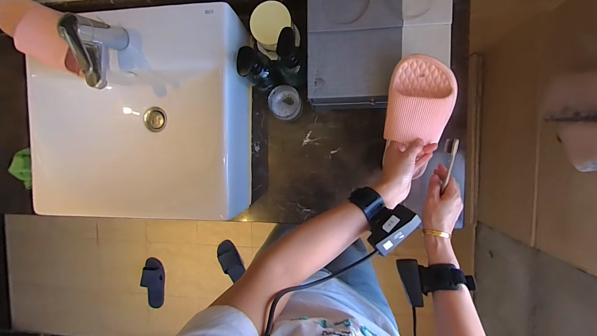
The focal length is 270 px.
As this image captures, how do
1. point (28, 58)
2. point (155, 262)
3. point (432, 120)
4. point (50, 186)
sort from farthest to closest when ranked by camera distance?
point (155, 262) > point (50, 186) > point (28, 58) > point (432, 120)

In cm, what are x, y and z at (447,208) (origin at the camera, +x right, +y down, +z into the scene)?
(23.9, 6.5, 42.9)

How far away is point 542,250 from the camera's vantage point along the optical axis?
665 mm

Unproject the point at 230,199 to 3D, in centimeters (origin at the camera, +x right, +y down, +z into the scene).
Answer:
(-13.7, 6.5, 54.7)

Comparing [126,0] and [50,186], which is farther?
[50,186]

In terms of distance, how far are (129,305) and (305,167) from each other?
1.465m

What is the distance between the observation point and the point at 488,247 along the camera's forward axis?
91.5 centimetres

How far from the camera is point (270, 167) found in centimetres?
65.4

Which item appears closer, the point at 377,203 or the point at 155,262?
the point at 377,203

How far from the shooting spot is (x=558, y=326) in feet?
2.063

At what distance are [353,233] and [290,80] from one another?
38.3cm

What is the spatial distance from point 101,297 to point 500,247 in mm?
1917

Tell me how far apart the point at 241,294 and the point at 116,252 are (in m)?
1.528

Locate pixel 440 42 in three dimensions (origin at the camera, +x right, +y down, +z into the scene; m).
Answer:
(0.250, -0.221, 0.473)

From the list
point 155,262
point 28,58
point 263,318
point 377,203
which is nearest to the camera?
point 263,318

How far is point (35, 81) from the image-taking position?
58.4 cm

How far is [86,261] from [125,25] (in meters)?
1.514

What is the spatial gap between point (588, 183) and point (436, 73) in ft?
1.411

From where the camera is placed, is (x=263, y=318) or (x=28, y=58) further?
(x=28, y=58)

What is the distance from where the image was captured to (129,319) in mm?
1468

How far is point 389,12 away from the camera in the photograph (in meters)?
0.473

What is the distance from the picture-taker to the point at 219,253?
1360mm

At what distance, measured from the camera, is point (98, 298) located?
59.19 inches
